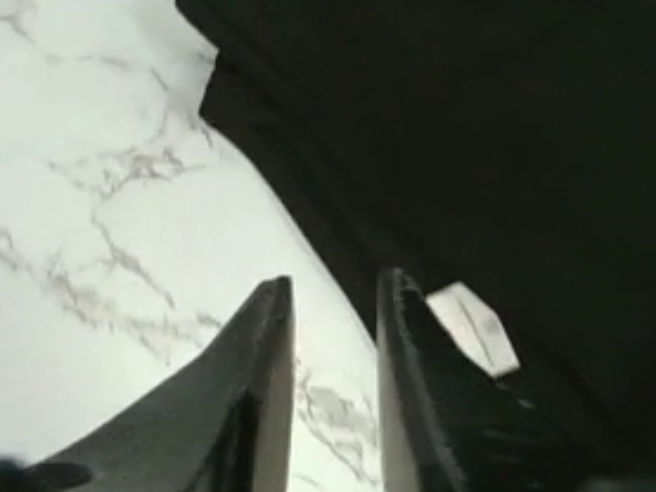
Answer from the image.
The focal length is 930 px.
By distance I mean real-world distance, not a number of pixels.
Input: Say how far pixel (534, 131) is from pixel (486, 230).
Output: 32 mm
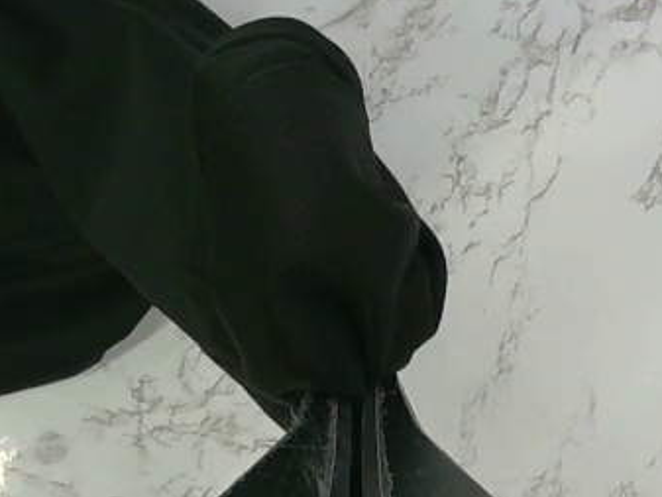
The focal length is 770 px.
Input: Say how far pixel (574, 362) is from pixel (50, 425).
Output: 239 mm
